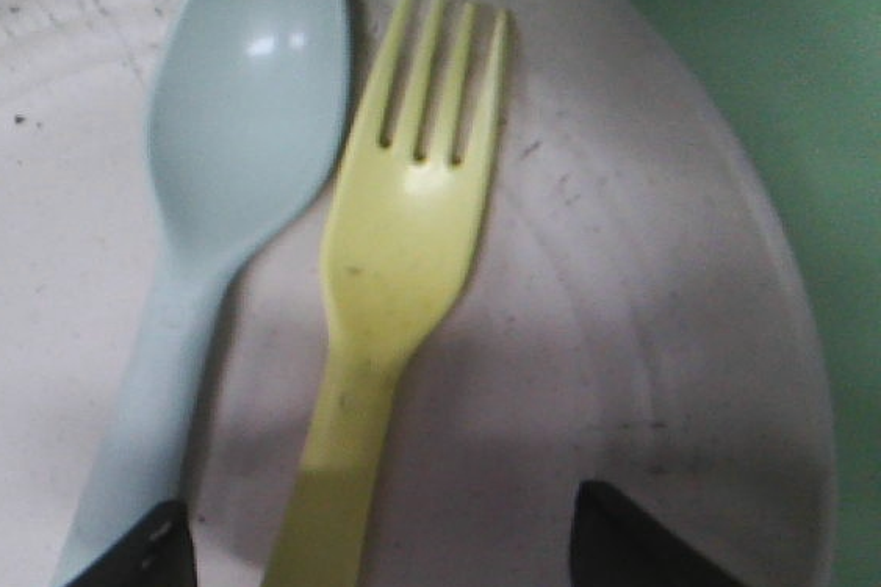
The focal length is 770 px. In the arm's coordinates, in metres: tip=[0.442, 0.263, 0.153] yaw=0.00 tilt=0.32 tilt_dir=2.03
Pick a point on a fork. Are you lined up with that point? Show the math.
Fork: pixel (399, 244)
Spot straight below the gripper: (409, 515)
Offset right in the picture ≈ 0.000 m
Offset up in the picture ≈ 0.047 m
Picture right, in the arm's axes = (cos(yaw), sin(yaw)) = (cos(0.00), sin(0.00)) = (1.000, 0.000)
Picture up, in the arm's axes = (-sin(yaw), cos(yaw)) = (0.000, 1.000)
Move = offset right × picture right + offset up × picture up = 0.000 × (1.000, 0.000) + 0.047 × (0.000, 1.000) = (0.000, 0.047) m
Goal = tip + move = (0.442, 0.263) + (0.000, 0.047) = (0.442, 0.310) m
Distance to move = √(0.000² + 0.047²) = 0.047 m
Lined up (within 0.02 m)? 0.047 ≥ 0.02, so no
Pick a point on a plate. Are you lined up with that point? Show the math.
Plate: pixel (628, 342)
Spot straight below the gripper: (409, 515)
Offset right in the picture ≈ 0.036 m
Offset up in the picture ≈ 0.030 m
Picture right, in the arm's axes = (cos(yaw), sin(yaw)) = (cos(0.00), sin(0.00)) = (1.000, 0.000)
Picture up, in the arm's axes = (-sin(yaw), cos(yaw)) = (0.000, 1.000)
Move = offset right × picture right + offset up × picture up = 0.036 × (1.000, 0.000) + 0.030 × (0.000, 1.000) = (0.036, 0.030) m
Goal = tip + move = (0.442, 0.263) + (0.036, 0.030) = (0.478, 0.293) m
Distance to move = √(0.036² + 0.030²) = 0.047 m
Lined up (within 0.02 m)? 0.047 ≥ 0.02, so no
